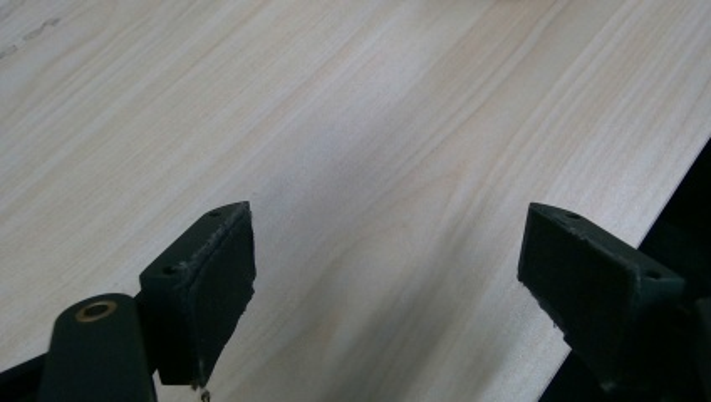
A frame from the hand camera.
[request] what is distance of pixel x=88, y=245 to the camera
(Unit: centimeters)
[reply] 14 centimeters
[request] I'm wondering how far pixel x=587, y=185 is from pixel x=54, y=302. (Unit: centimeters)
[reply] 21 centimeters
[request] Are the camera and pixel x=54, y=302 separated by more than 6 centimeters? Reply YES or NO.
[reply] YES
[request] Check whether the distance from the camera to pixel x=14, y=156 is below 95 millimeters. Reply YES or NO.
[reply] NO
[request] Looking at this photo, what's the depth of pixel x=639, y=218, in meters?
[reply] 0.14 meters
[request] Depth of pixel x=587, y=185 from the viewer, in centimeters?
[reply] 14 centimeters
